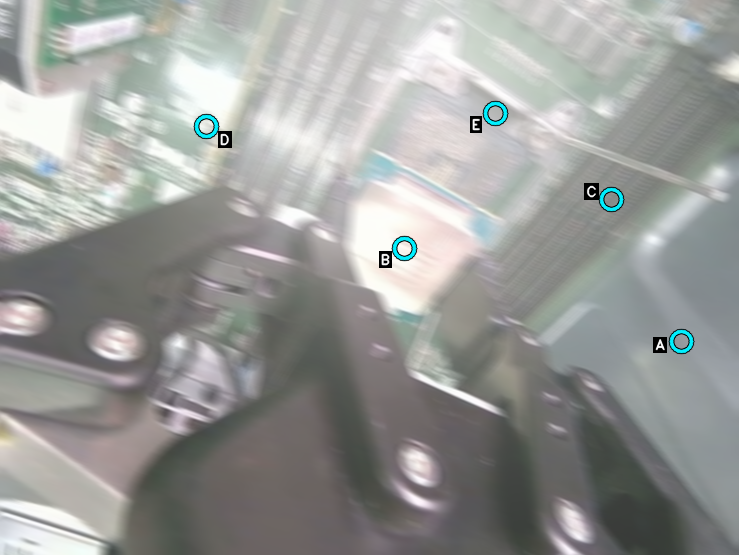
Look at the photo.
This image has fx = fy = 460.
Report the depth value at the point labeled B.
The point labeled B has a depth from the camera of 14.6 cm.
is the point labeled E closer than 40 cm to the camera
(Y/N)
Y.
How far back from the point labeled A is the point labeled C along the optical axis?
The range offset of the point labeled C beyond the point labeled A is 2.5 cm.
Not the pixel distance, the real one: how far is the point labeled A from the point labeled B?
Taking depth into account, the point labeled A and the point labeled B are 10.7 cm apart.
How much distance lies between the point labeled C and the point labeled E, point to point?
The point labeled C and the point labeled E sit about 6.1 cm from each other.
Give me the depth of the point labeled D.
Relative to the camera, the point labeled D sits at a depth of 18.6 cm.
